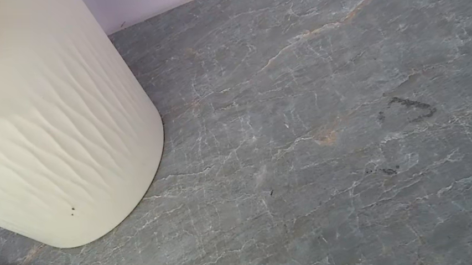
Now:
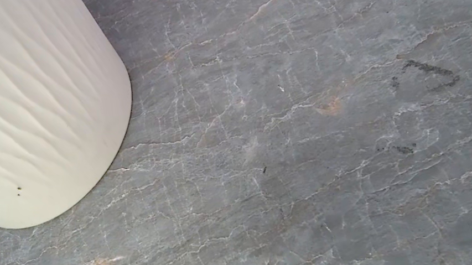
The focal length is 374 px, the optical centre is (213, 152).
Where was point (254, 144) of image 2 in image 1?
[263, 171]
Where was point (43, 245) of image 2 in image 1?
[89, 261]
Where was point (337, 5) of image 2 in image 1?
[333, 55]
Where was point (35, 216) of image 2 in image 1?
[84, 236]
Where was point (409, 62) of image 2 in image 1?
[393, 99]
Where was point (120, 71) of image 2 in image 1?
[154, 116]
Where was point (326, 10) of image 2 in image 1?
[324, 59]
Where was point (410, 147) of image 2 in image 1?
[394, 169]
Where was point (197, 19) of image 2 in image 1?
[218, 72]
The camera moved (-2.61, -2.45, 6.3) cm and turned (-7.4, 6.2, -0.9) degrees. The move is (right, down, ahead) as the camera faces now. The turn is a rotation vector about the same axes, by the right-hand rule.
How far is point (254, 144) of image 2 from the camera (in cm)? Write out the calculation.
Same point in image 1: (263, 171)
Lens distortion: small
Without the rotation = (263, 171) rotated by (7.4, -6.2, 0.9) degrees = (222, 123)
Shift in x = 222 - 254 = -32 px
Pixels from centre = 222 - 213 = 9 px
Depth = (focal length * move right - pixels from centre * move ahead) / shift = (374 * (-2.61) - 9 * 6.3) / (-32) = (-976.14 - 56.7) / (-32) = -1032.84 / (-32) = 32.3 cm
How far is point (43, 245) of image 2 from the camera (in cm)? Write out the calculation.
Same point in image 1: (89, 261)
Lens distortion: small, but non-square pixels can throw off triangulation
Depth by eye ≈ 35.6 cm
